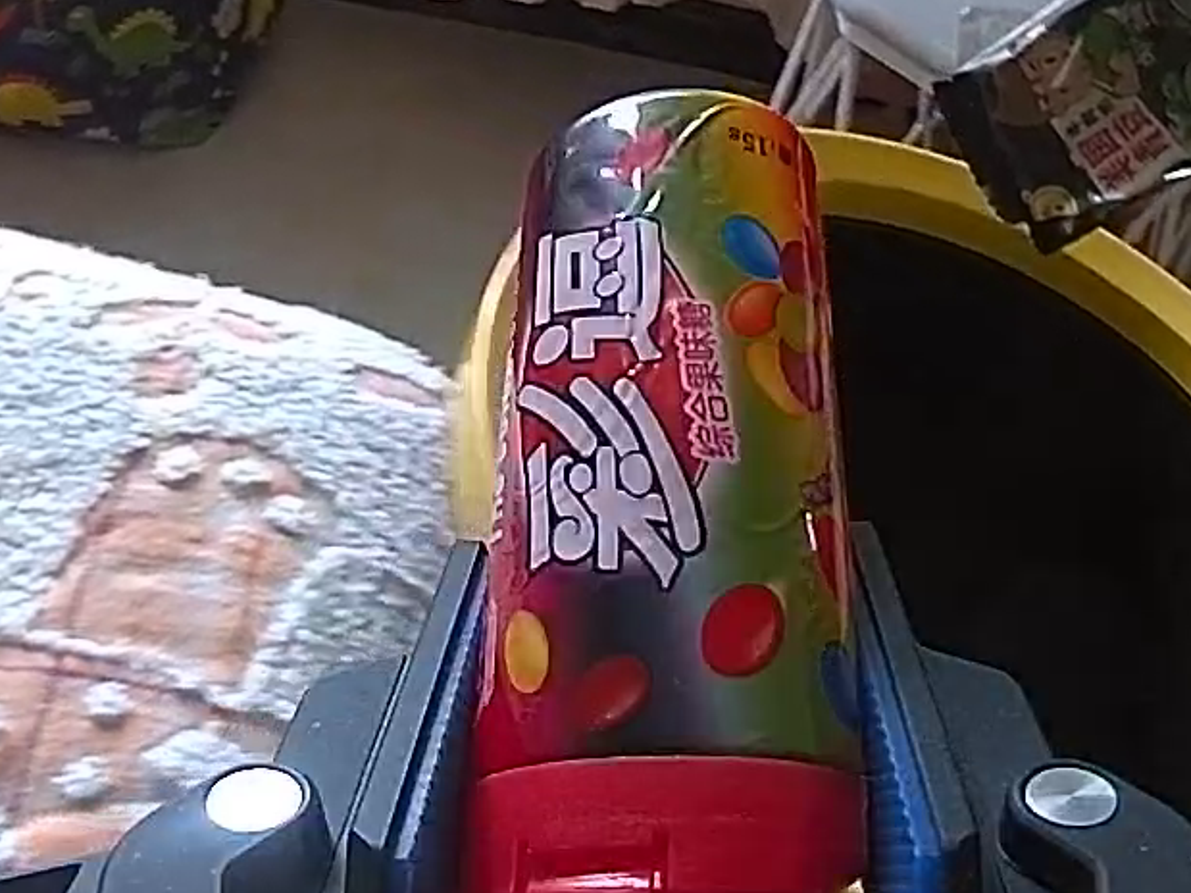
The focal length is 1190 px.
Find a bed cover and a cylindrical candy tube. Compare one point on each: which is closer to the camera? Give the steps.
Bed cover: pixel (141, 501), depth: about 25.6 cm
Cylindrical candy tube: pixel (664, 815), depth: about 8.5 cm
Comparison: 8.5 < 25.6
Closer: cylindrical candy tube
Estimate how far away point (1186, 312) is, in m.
0.36
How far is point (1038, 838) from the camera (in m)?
0.07
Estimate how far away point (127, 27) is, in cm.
103.8
